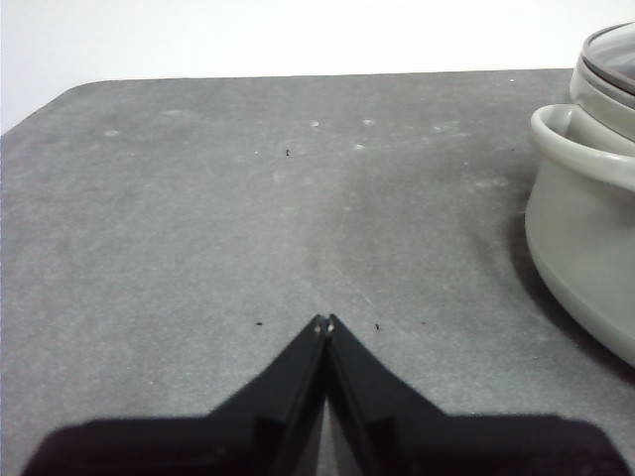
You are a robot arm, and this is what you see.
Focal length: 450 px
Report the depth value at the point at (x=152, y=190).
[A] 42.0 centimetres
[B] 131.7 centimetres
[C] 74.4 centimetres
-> [A]
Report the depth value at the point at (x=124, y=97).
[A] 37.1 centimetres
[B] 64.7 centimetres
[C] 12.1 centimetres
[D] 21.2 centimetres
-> [B]
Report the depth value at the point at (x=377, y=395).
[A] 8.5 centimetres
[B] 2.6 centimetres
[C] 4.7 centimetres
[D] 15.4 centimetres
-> [A]
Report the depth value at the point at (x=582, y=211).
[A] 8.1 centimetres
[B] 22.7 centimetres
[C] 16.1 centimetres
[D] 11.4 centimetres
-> [B]
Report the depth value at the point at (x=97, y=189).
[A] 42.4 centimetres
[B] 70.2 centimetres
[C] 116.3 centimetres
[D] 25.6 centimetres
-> [A]
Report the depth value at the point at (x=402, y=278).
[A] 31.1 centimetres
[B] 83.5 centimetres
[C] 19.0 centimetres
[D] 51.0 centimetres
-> [A]
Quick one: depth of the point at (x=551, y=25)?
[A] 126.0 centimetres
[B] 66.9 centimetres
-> [B]
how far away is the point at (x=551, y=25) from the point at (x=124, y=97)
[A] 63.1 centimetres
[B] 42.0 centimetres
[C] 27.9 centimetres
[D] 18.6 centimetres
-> [A]
